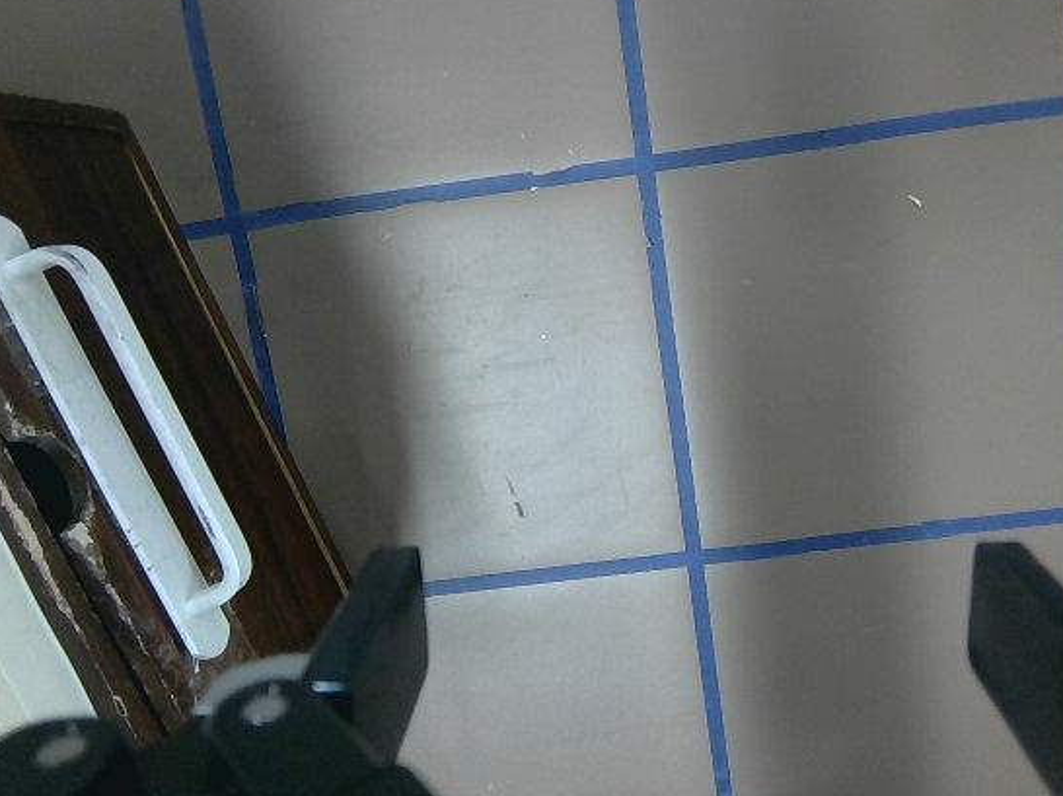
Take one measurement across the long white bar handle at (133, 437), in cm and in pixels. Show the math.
Real span ~ 16.0 cm
Edge pixels: (35, 250), (220, 603)
Apparent span = sqrt((220 - 35)**2 + (603 - 250)**2) = 399 px
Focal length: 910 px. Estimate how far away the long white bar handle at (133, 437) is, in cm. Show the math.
Distance = focal length * real span / apparent span = 910 * 16.0 / 399 = 36.5 cm
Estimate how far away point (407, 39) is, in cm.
49.9
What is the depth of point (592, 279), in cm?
52.1
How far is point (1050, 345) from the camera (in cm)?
52.2
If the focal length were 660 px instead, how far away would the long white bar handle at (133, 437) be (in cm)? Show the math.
Distance = focal length * real span / apparent span = 660 * 16.0 / 399 = 26.5 cm
